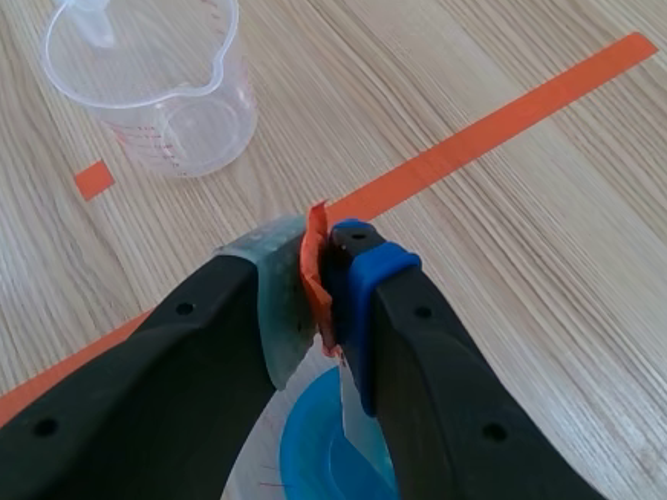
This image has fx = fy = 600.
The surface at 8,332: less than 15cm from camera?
No
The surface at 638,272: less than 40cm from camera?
Yes
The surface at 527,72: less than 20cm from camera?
No
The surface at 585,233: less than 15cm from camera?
No
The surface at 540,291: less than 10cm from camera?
No
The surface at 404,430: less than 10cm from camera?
Yes
